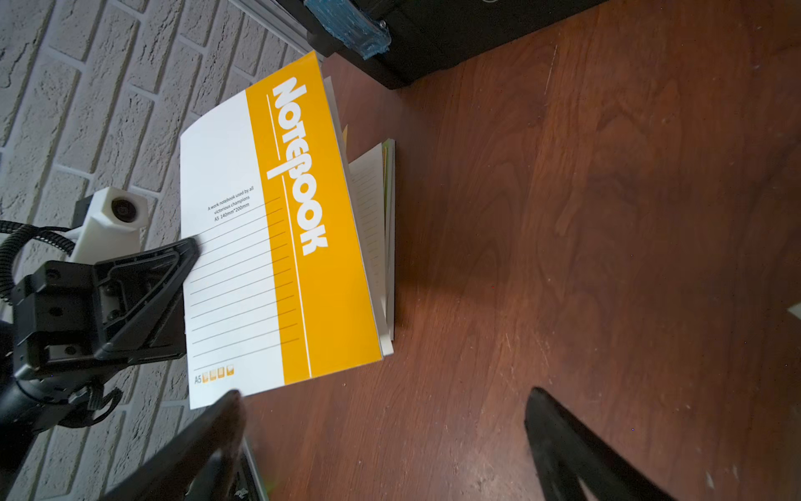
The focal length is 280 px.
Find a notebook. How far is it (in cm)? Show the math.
Pixel: (288, 216)
Endpoints: (285, 67), (292, 383)
Size in the image = √((292 − 285)² + (383 − 67)²) = 316 px
Physical size ≈ 20.8 cm
Depth = focal length × physical size / size in the image = 280 × 20.8 / 316 = 18.4 cm
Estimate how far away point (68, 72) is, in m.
0.441
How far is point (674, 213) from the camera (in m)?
0.137
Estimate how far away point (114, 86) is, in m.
0.474
